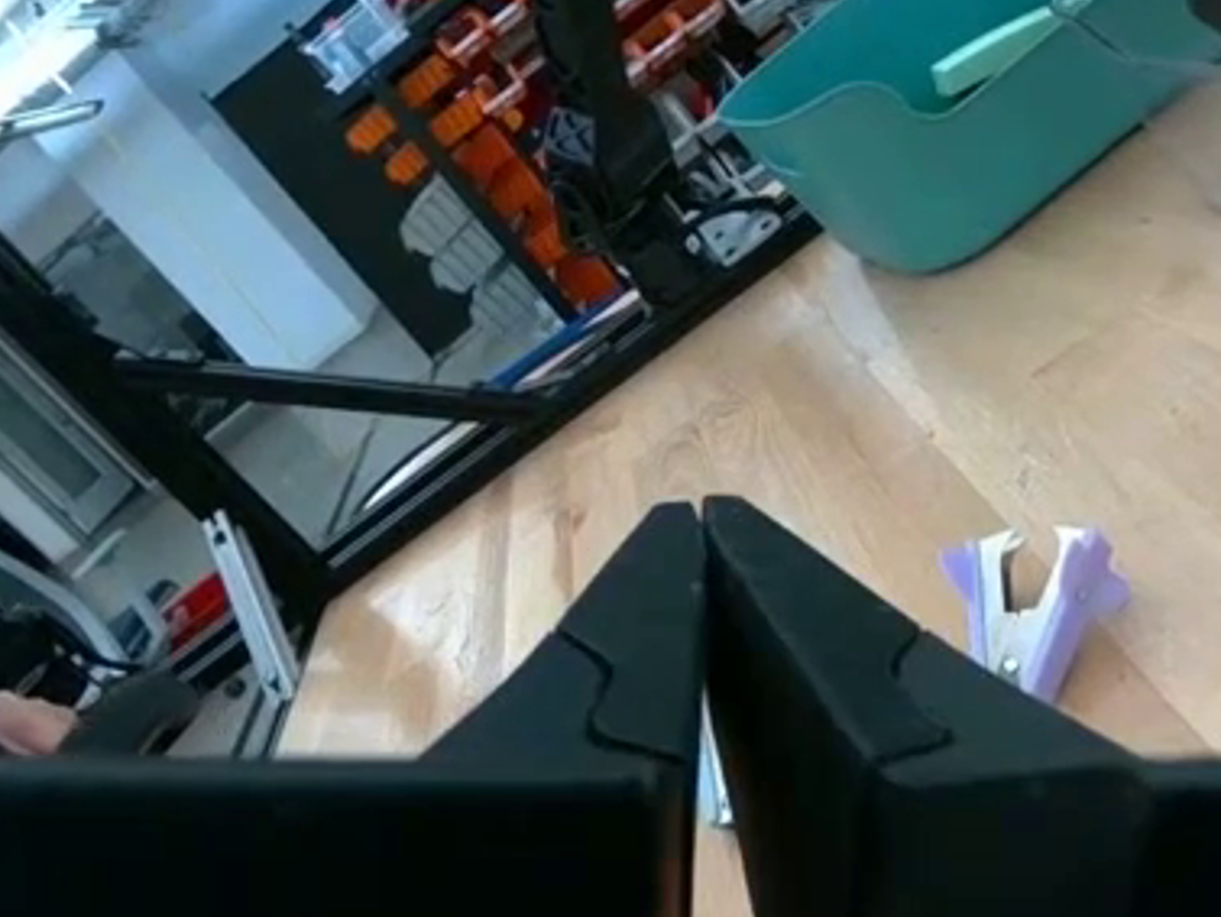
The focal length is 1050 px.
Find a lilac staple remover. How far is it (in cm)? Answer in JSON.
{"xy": [1021, 639], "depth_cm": 30.2}
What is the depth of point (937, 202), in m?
0.519
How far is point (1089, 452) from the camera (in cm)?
36.8
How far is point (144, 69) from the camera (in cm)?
481.7
